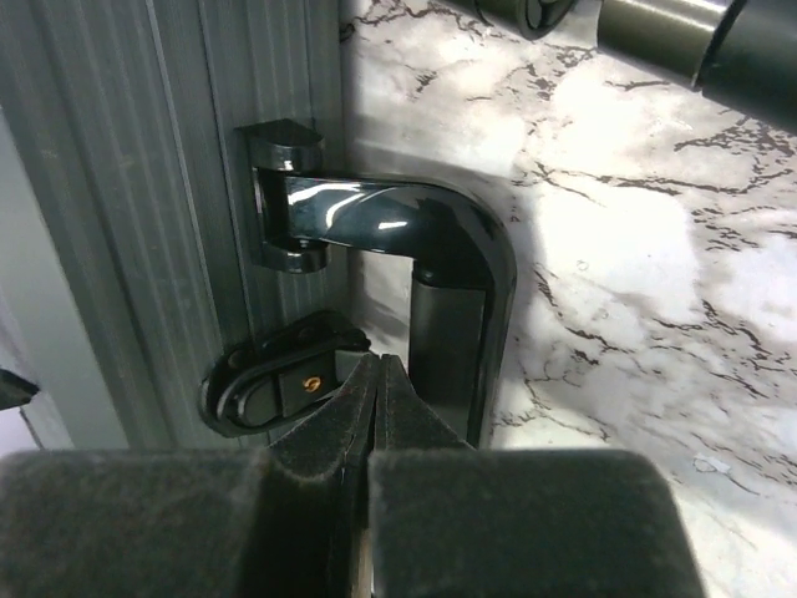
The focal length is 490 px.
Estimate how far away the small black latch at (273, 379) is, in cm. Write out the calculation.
Physical size ≈ 5.4 cm
Endpoints: (200, 410), (367, 340)
Size in the image = sqrt((367 - 200)^2 + (410 - 340)^2) = 181 px
Depth = focal length * physical size / size in the image = 490 * 5.4 / 181 = 14.6 cm
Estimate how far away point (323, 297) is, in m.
0.161
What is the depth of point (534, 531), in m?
0.030
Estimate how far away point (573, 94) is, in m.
0.105
